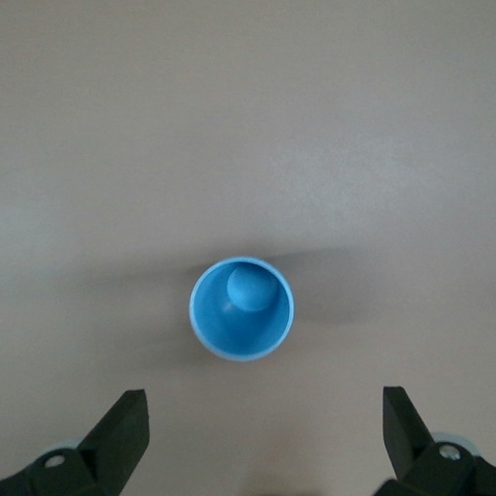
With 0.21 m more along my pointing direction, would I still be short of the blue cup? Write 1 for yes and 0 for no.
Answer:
1
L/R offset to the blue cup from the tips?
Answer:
0.040 m to the left
